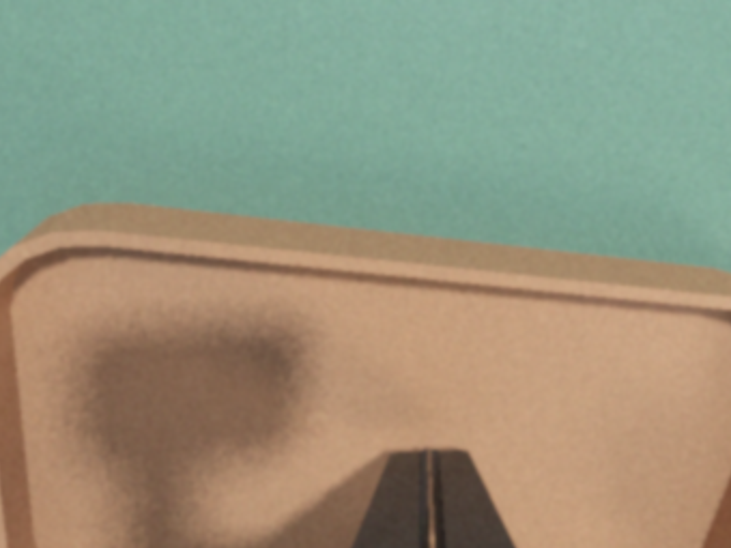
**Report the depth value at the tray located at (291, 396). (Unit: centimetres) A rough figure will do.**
15 cm

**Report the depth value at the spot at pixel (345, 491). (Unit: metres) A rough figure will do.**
0.16 m

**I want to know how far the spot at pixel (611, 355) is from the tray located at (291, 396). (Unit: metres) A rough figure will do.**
0.07 m

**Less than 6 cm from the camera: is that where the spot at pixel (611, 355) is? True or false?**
False

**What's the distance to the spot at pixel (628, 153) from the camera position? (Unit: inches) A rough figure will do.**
5 in

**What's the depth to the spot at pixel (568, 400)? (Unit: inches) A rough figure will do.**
6 in

